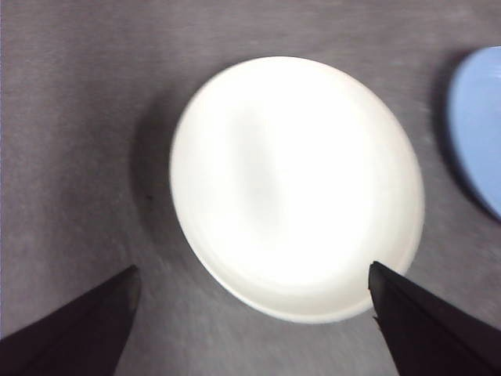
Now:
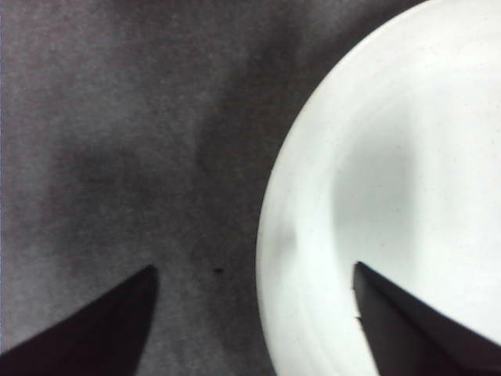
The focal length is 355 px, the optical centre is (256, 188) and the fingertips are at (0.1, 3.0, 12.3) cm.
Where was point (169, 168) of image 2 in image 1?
[120, 141]
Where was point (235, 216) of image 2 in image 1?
[159, 168]
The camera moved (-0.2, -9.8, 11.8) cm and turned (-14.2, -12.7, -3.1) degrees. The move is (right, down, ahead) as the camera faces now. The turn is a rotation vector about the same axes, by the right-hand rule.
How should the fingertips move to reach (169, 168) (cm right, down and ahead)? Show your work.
In image 1: (120, 141)
Lens distortion: small
With the camera's turn undone = (120, 141) rotated by (14.2, 12.7, 3.1) degrees = (204, 46)
Parallax in y = 46 - 168 = -122 px
Pixels from centre = 46 - 188 = -142 px
Depth = (focal length × move down - pixels from centre × move ahead) / parallax = (355 × (-9.8) - (-142) × 11.8) / (-122) = (-3479 - (-1675.6)) / (-122) = -1803.4 / (-122) = 14.8 cm
Right of the camera = (x - centre x) × depth / focal length = (169 - 256) × 14.8 / 355 = -3.6 cm
Down from the camera = (y - centre y) × depth / focal length = (168 - 188) × 14.8 / 355 = -0.8 cm
From the fingertips = (right, down, depth) - fingertips = (-3.6, -0.8, 14.8) - (0.1, 3.0, 12.3) = (-3.7, -3.8, 2.5) cm
Would closing now pinch that exact spot? no
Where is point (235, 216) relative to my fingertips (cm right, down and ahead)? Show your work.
In image 1: (159, 168)
Lens distortion: small
With the camera's turn undone = (159, 168) rotated by (14.2, 12.7, 3.1) degrees = (241, 75)
Parallax in y = 75 - 216 = -141 px
Pixels from centre = 75 - 188 = -113 px
Depth = (focal length × move down - pixels from centre × move ahead) / parallax = (355 × (-9.8) - (-113) × 11.8) / (-141) = (-3479 - (-1333.4)) / (-141) = -2145.6 / (-141) = 15.2 cm
Right of the camera = (x - centre x) × depth / focal length = (235 - 256) × 15.2 / 355 = -0.9 cm
Down from the camera = (y - centre y) × depth / focal length = (216 - 188) × 15.2 / 355 = 1.2 cm
From the fingertips = (right, down, depth) - fingertips = (-0.9, 1.2, 15.2) - (0.1, 3.0, 12.3) = (-1.0, -1.8, 2.9) cm
Would closing now pinch that exact spot? no
